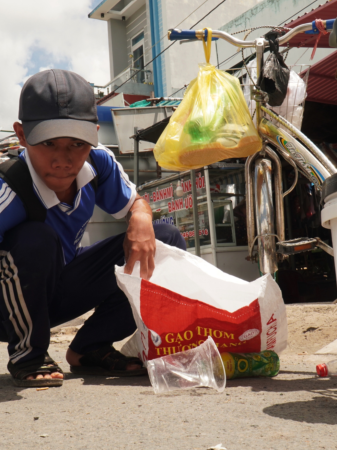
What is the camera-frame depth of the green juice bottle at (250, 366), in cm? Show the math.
Edges: (223, 365), (280, 363)
Actual span across the view ≈ 21.7 cm
Span in pixels = √((280 - 223)² + (365 - 363)²) = 57 px
Focal length ≈ 530 px
Distance = focal length × actual span / span in pixels = 530 × 21.7 / 57 = 201.8 cm
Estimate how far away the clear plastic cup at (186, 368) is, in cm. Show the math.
Edges: (147, 366), (223, 366)
Actual span across the view ≈ 27.6 cm
Span in pixels = 223 - 147 = 76 px
Distance = focal length × actual span / span in pixels = 530 × 27.6 / 76 = 192.5 cm
